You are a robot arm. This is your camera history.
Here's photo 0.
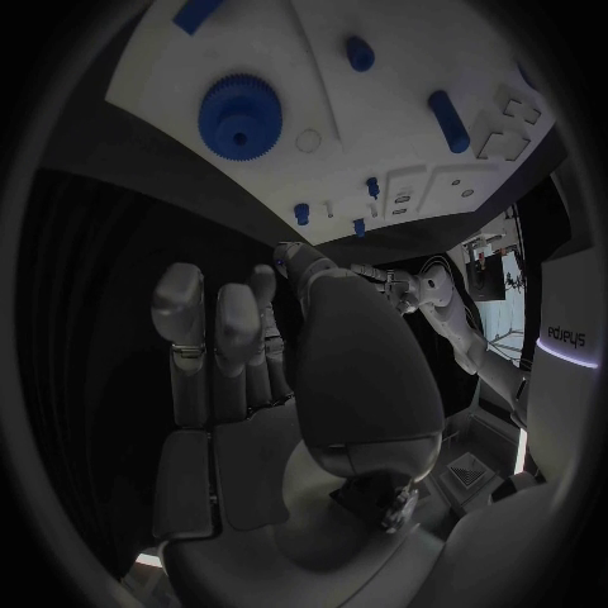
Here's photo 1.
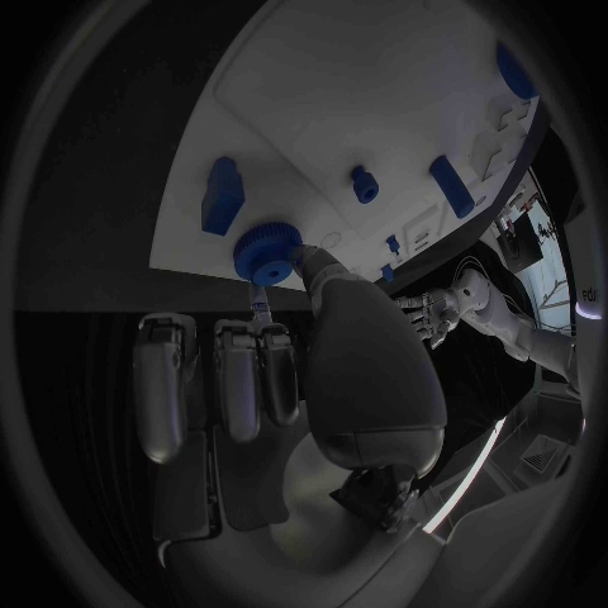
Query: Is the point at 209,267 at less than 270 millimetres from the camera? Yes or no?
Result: yes
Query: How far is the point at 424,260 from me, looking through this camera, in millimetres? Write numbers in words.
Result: three hundred eighty-eight millimetres
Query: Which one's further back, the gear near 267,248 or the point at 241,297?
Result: the point at 241,297
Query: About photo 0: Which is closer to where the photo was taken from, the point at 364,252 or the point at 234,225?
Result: the point at 234,225
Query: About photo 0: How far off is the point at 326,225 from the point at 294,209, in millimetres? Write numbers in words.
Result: eighty-eight millimetres
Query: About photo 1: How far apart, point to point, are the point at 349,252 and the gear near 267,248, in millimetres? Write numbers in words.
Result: one hundred seventeen millimetres
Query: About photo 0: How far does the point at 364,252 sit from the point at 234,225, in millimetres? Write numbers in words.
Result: three hundred ninety-four millimetres
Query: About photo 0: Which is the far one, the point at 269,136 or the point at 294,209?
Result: the point at 294,209
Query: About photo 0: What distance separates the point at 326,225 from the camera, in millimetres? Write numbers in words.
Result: three hundred one millimetres
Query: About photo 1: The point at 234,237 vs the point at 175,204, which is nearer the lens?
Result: the point at 175,204
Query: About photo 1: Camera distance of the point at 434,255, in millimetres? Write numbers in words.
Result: three hundred eighty-five millimetres
